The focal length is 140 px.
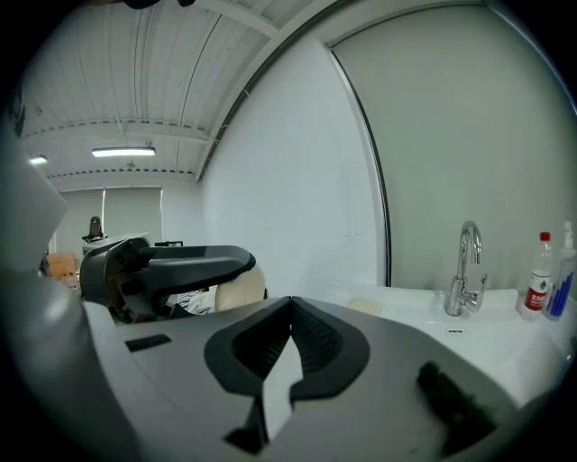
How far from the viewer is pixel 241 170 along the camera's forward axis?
1228 mm

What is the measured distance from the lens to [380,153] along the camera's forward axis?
52.2 cm

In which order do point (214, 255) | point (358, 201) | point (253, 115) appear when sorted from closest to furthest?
1. point (214, 255)
2. point (358, 201)
3. point (253, 115)

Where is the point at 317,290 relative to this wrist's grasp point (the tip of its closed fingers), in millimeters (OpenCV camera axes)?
(134, 228, 491)

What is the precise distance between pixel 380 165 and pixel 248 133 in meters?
1.187

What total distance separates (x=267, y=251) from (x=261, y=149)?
771 mm

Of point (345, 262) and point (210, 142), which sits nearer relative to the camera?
point (345, 262)

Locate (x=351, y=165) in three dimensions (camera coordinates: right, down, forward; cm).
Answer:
(23.9, -25.3, 48.4)

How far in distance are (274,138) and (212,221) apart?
1.902 metres

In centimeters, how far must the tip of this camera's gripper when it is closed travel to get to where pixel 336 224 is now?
49.2

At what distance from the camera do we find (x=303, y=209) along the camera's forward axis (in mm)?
681

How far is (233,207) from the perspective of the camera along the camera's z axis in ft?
4.501

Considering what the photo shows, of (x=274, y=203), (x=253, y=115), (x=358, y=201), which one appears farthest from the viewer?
(x=253, y=115)

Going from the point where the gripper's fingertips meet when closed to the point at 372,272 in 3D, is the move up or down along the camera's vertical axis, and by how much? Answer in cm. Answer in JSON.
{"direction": "down", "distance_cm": 10.7}

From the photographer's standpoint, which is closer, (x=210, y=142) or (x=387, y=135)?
(x=387, y=135)

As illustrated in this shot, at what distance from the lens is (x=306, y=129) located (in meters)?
0.632

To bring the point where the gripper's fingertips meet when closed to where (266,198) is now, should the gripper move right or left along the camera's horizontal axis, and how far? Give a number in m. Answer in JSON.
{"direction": "left", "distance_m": 0.159}

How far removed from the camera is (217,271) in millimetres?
83

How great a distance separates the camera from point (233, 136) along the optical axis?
4.695 ft

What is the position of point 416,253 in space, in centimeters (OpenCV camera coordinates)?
(52.3, 9.8, 44.5)

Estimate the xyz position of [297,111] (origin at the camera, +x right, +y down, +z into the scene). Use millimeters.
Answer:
(39, -710, 666)

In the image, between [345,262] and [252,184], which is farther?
[252,184]

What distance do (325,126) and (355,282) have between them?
0.711 metres

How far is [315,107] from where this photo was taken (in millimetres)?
569

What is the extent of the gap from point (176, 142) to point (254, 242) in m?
2.619

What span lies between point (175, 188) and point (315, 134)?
382.2cm

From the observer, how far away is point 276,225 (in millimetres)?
850
